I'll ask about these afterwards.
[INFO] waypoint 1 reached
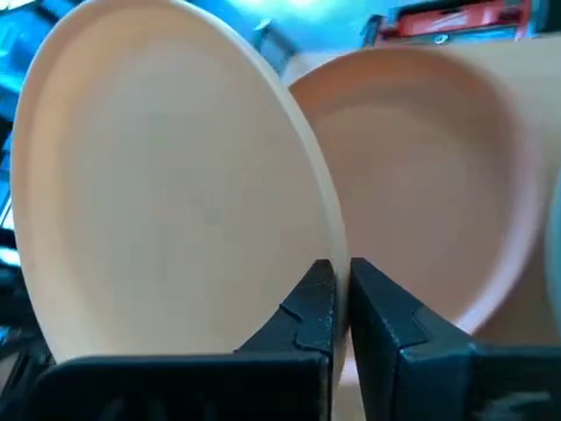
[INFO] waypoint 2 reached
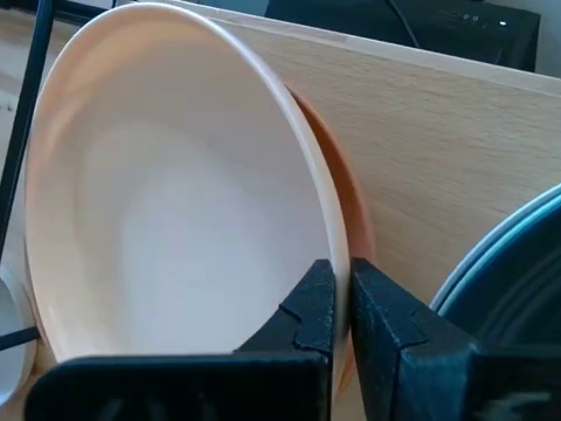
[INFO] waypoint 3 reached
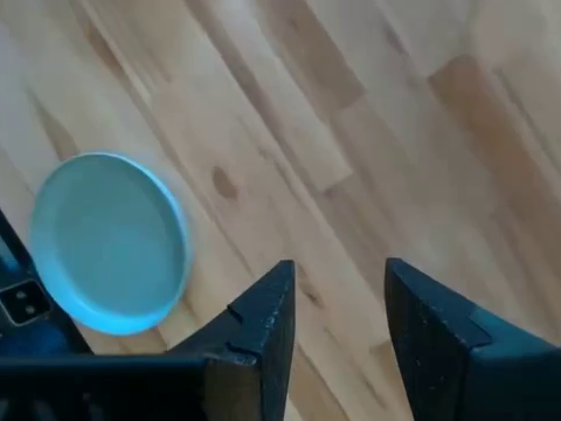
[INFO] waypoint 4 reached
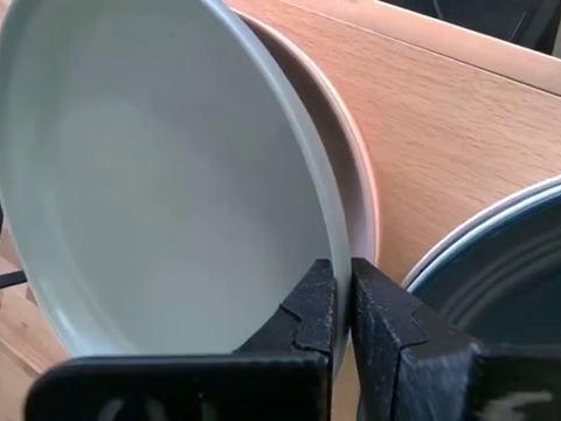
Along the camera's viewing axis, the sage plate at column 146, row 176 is 15 centimetres out.
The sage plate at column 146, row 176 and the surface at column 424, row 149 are 11 centimetres apart.
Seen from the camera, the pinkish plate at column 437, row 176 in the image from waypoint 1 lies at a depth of 19 centimetres.
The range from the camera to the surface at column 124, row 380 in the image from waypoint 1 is 4 centimetres.
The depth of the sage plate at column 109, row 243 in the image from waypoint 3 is 41 centimetres.
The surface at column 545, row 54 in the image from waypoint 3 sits 27 centimetres from the camera.
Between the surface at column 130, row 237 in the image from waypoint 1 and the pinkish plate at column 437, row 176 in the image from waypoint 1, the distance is 15 centimetres.
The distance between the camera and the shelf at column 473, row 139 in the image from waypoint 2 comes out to 14 centimetres.
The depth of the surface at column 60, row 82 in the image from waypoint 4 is 16 centimetres.
